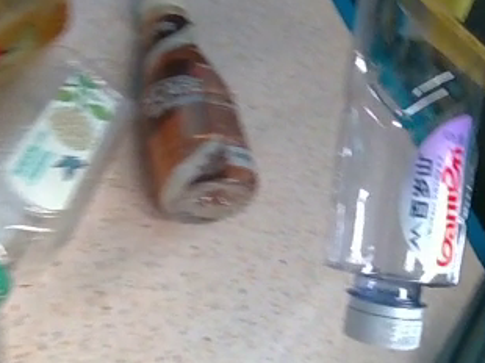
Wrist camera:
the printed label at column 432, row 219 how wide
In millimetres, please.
25 mm
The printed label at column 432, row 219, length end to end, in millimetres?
60 mm
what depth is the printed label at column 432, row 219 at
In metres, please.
0.242 m
